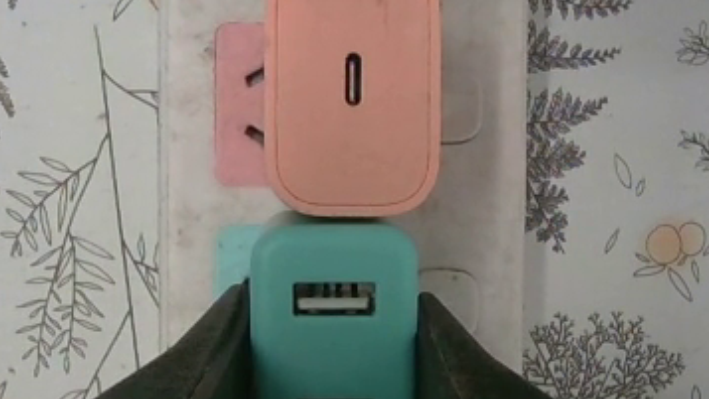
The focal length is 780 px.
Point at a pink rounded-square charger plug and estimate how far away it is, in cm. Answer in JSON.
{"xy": [354, 6], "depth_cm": 12.0}
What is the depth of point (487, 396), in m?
0.092
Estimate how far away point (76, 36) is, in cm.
18.7
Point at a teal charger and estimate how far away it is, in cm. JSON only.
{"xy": [332, 284], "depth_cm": 12.1}
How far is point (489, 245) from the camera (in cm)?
16.7
